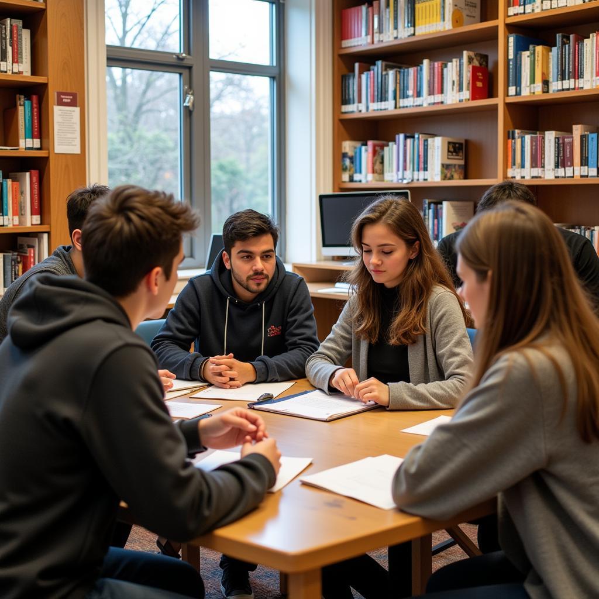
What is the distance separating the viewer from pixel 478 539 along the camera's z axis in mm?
2133

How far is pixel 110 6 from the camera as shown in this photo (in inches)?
171

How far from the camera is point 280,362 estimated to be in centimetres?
235

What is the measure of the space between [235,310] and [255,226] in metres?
0.30

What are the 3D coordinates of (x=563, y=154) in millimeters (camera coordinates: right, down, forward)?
(1297, -714, 3842)

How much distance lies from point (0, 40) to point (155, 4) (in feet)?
3.92

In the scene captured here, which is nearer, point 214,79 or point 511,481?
point 511,481

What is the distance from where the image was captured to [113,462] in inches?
46.0

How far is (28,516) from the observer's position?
1.20 metres

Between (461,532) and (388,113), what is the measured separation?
9.66ft

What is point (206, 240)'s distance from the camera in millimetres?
4883

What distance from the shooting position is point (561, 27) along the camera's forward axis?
13.2 ft

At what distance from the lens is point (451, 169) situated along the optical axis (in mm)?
4480

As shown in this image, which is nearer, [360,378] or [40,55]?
[360,378]

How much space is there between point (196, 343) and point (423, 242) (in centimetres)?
93

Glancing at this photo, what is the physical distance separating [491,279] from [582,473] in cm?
34

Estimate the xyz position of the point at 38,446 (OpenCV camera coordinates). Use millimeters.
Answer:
(-401, 225, 1200)

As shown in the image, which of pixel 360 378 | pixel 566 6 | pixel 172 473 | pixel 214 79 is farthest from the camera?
pixel 214 79

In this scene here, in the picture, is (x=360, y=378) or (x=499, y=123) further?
(x=499, y=123)

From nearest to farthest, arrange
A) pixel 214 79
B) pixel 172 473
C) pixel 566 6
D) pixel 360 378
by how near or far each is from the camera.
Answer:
pixel 172 473
pixel 360 378
pixel 566 6
pixel 214 79

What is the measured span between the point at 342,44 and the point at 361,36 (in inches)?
7.4

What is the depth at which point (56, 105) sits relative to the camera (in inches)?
149

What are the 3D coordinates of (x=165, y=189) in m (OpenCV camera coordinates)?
(-0.80, -0.66, 4.70)
